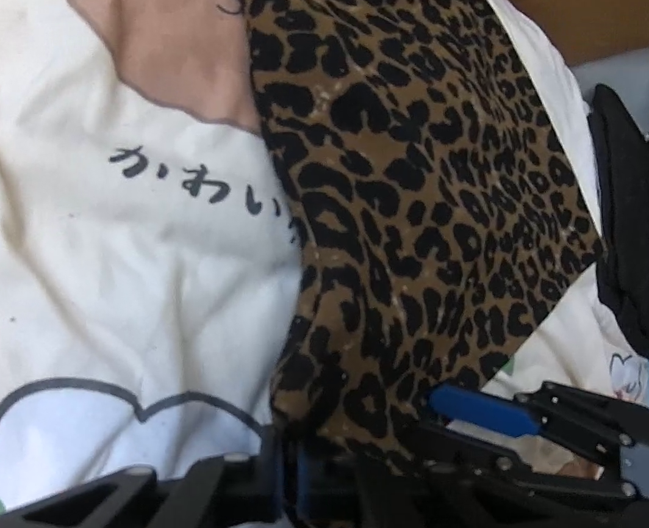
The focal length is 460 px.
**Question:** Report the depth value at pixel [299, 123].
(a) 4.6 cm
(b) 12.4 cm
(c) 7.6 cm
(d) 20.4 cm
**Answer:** (d)

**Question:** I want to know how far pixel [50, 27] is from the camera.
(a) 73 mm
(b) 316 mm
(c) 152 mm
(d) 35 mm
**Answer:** (c)

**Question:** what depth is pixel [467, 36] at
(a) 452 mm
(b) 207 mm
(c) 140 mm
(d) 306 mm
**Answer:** (d)

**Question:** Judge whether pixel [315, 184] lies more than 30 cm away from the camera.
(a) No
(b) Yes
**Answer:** (a)

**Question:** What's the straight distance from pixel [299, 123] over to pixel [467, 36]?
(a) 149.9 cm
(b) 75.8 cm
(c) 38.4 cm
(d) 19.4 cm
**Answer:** (d)

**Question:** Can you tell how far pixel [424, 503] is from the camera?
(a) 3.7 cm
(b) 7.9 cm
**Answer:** (b)

